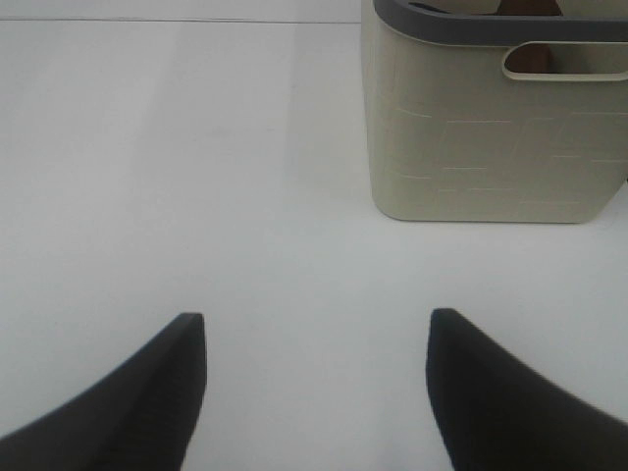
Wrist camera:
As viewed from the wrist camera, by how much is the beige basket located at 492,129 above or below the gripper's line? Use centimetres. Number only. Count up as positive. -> 0.6
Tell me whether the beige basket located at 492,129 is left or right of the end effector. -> right
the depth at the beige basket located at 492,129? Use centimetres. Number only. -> 35.6
